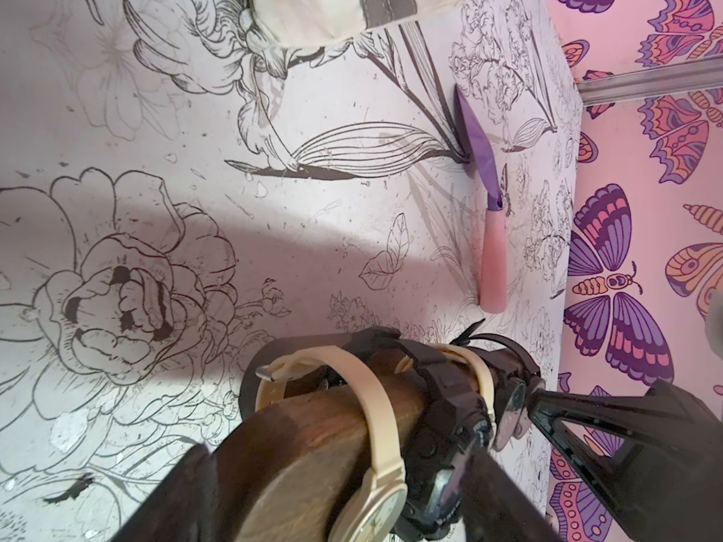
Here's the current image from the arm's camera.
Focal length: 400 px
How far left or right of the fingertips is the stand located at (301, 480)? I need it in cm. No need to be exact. Maybe 1 cm left.
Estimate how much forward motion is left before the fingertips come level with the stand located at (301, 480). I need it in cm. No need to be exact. That'd be 1 cm.
